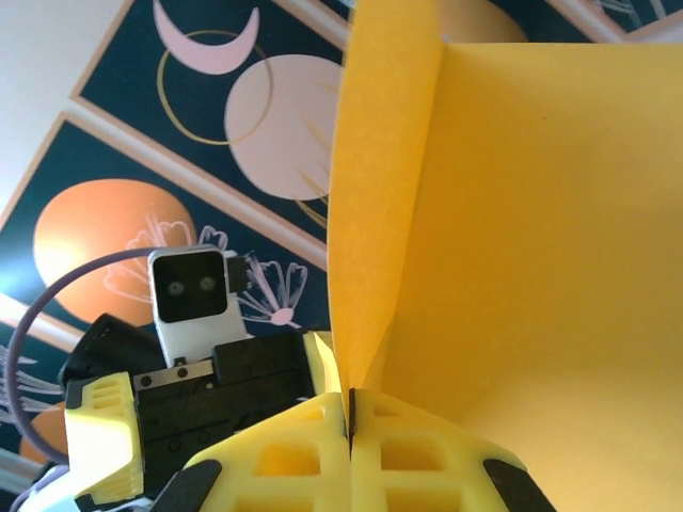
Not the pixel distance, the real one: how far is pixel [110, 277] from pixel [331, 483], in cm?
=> 77.0 centimetres
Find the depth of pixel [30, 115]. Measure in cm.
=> 66.7 centimetres
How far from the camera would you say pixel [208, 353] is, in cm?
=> 26.3 centimetres
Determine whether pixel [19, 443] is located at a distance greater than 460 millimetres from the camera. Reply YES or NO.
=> YES
